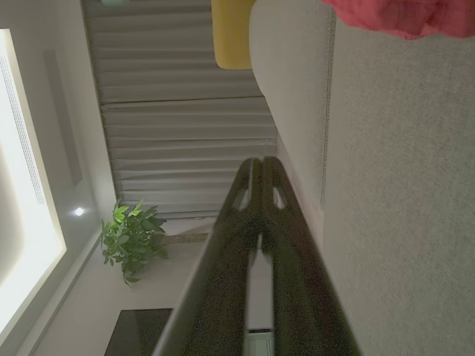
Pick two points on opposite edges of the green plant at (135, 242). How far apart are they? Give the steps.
True span ≈ 60.8 cm
Edges: (103, 244), (162, 241)
Span in the image = √((162 - 103)² + (244 - 241)²) = 59 px
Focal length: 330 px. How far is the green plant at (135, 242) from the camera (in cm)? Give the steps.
Distance from the camera = focal length × true span / span in the image = 330 × 60.8 / 59 = 340.1 cm
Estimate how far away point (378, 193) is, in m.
0.256
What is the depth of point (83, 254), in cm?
377.0
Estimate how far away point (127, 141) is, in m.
3.953
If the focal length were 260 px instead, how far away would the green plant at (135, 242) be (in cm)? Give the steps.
Distance from the camera = focal length × true span / span in the image = 260 × 60.8 / 59 = 267.9 cm
